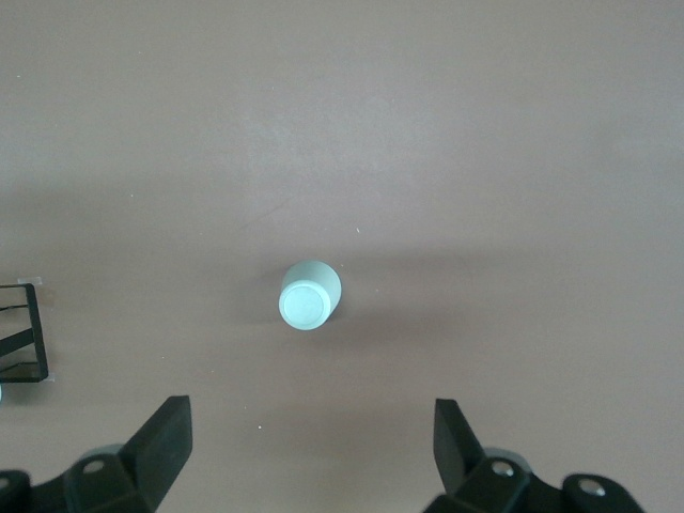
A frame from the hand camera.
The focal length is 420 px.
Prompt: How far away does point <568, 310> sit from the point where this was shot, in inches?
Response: Close to 20.7 in.

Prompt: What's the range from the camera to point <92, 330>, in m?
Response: Close to 0.543 m.

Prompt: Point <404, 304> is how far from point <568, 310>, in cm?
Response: My estimate is 21.0 cm.

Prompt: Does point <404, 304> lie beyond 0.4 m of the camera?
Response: Yes

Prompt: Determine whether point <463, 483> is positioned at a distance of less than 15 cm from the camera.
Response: Yes

